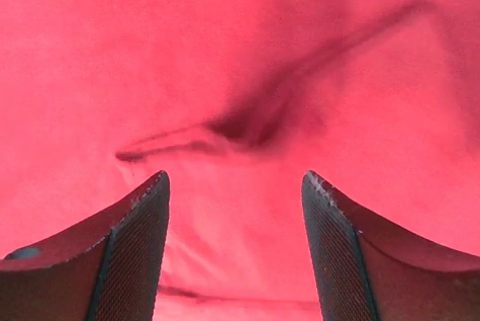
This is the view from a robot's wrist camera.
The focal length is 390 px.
Prompt: Need the left-right offset of the small wrinkle at (x=255, y=124) wrt the fingertips.
Response: right 0.9 cm

Prompt: How much further along its pointing direction must the tool tip go to reach the level of the small wrinkle at (x=255, y=124)?
Response: 5.0 cm

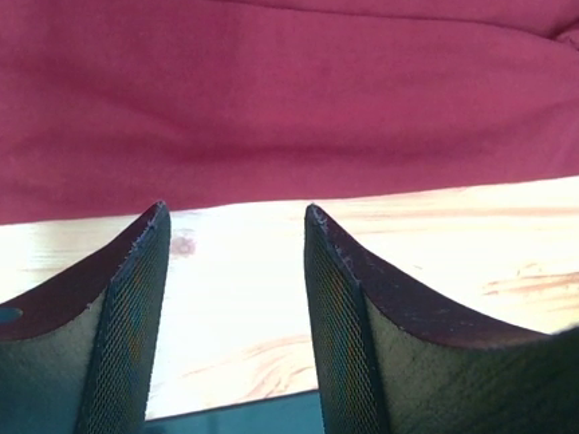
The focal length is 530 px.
Prompt: Need the left-right offset of the plain dark red cloth t-shirt at (x=244, y=23) wrt the fingertips.
Response: right 0.3 cm

Prompt: How much further along its pointing direction must the tool tip go to reach the level of the plain dark red cloth t-shirt at (x=244, y=23)?
Response: 14.5 cm

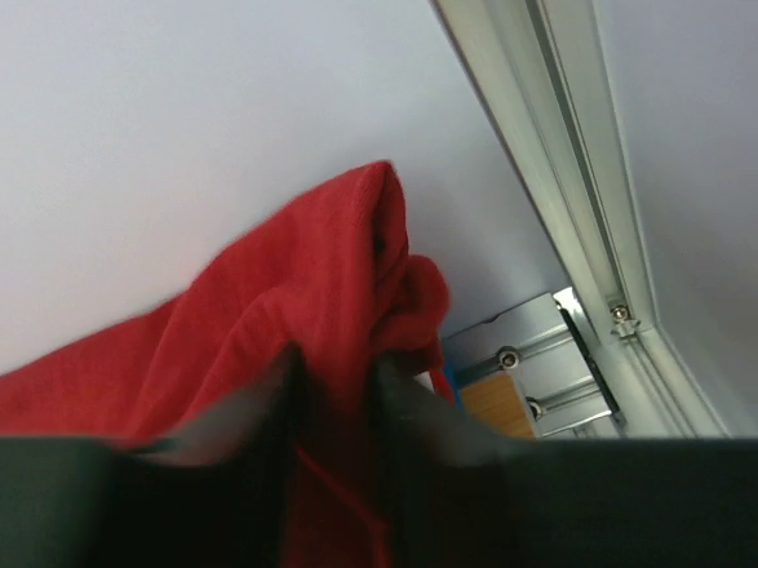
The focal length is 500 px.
Prompt: Need the left-right offset of the dark red t-shirt at (x=256, y=307) wrt the fingertips.
Response: left 2.5 cm

Prompt: How much further along its pointing direction must the tool tip go to reach the level of the dark red t-shirt at (x=256, y=307)?
Response: 1.7 cm

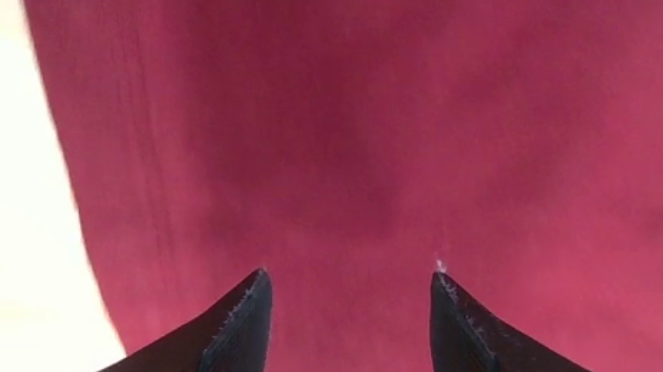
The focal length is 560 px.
Prompt: Need the left-right offset of the cloth at (x=458, y=80) wrt the fingertips.
Response: right 3.0 cm

Prompt: How much further along its pointing direction must the tool tip go to reach the level of the cloth at (x=458, y=80)?
Response: 4.9 cm

